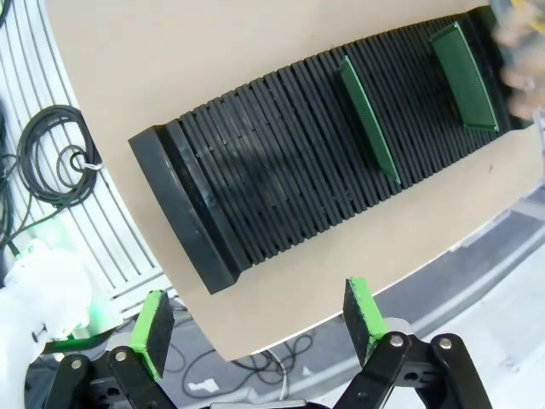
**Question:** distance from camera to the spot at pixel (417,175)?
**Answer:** 329 mm

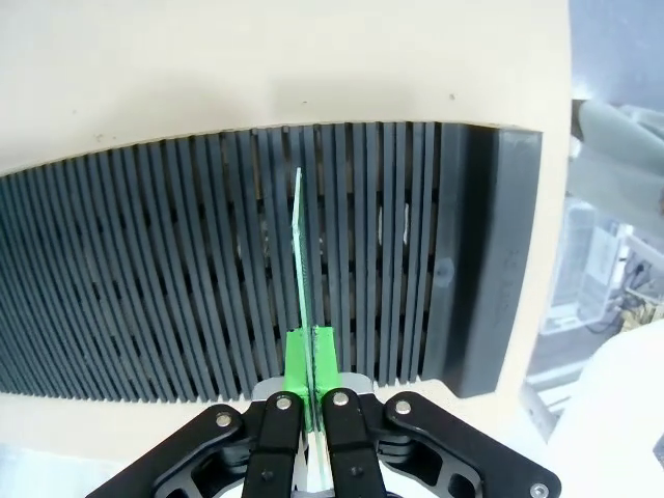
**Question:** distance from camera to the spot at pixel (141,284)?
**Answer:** 202 mm

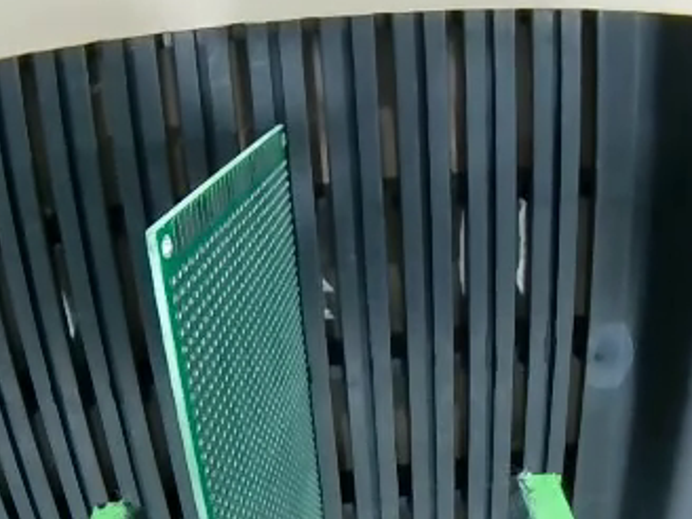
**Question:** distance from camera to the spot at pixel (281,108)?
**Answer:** 169 mm

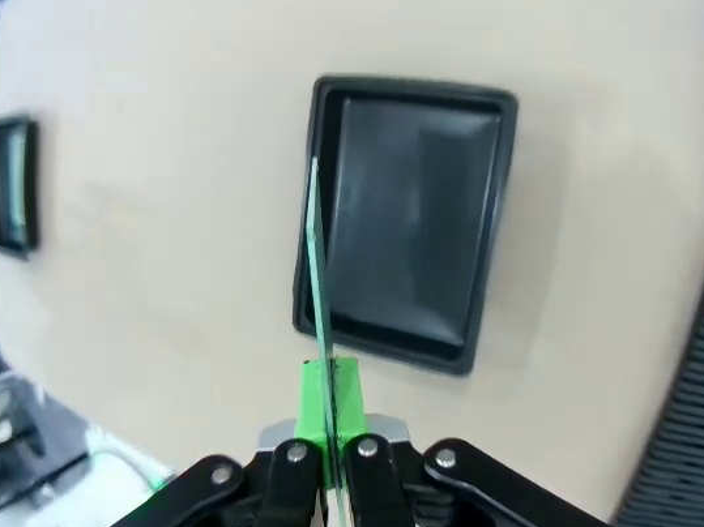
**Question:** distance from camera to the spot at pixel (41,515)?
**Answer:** 588 mm

